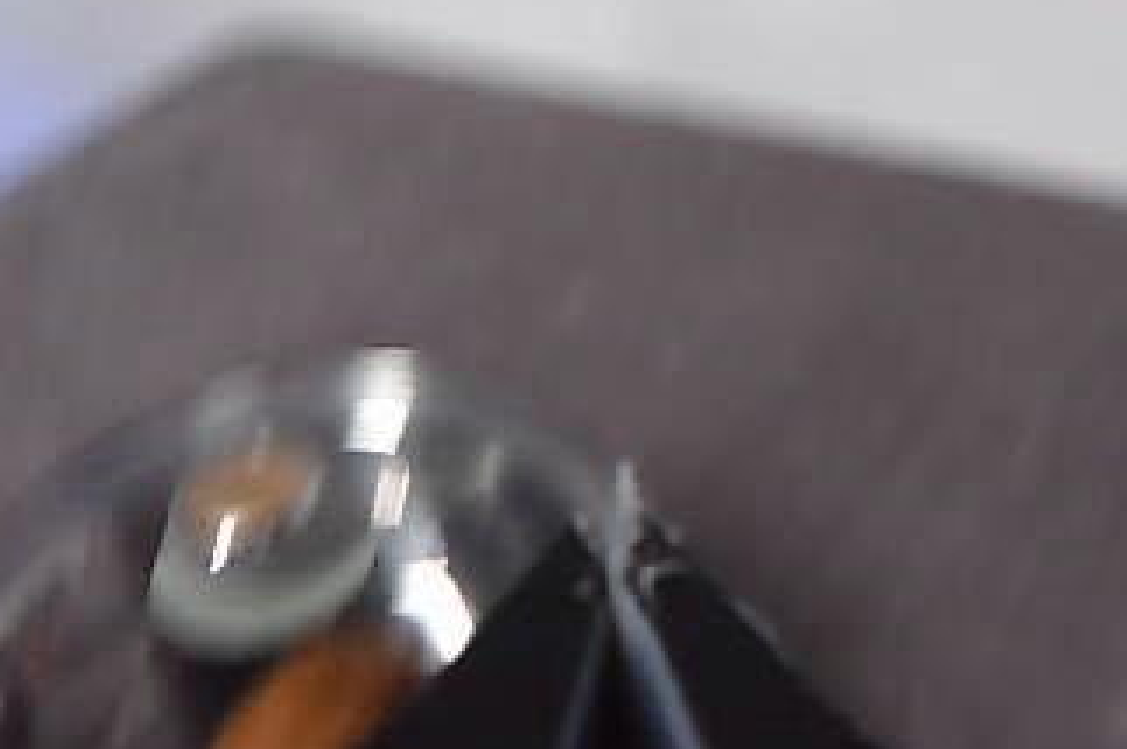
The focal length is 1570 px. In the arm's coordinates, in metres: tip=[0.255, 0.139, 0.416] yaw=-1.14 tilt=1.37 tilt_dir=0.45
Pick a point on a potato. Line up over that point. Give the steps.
Potato: pixel (302, 726)
Where the gripper would land: below the picture
Gap right in the picture ≈ -0.119 m
Gap up in the picture ≈ 0.243 m
Picture right, in the arm's axes = (cos(yaw), sin(yaw)) = (cos(-1.14), sin(-1.14)) = (0.418, -0.909)
Picture up, in the arm's axes = (-sin(yaw), cos(yaw)) = (0.909, 0.418)
Move = gap right · picture right + gap up · picture up = -0.119 · (0.418, -0.909) + 0.243 · (0.909, 0.418) = (0.171, 0.210) m
New position = tip + move = (0.255, 0.139) + (0.171, 0.210) = (0.426, 0.349) m
Length of the move = √(0.171² + 0.210²) = 0.271 m
Lined up to begin with (within 0.02 m)? 0.271 ≥ 0.02, so no
